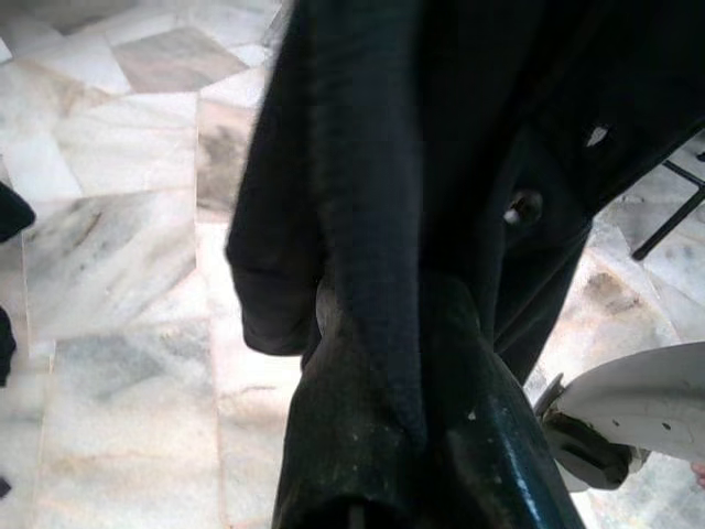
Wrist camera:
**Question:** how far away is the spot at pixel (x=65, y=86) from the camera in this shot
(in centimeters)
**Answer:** 112.5 centimeters

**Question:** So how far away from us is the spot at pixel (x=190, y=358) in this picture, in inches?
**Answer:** 32.4 inches

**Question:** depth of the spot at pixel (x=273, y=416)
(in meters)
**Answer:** 0.789 meters

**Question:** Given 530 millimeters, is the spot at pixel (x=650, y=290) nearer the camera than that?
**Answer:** no

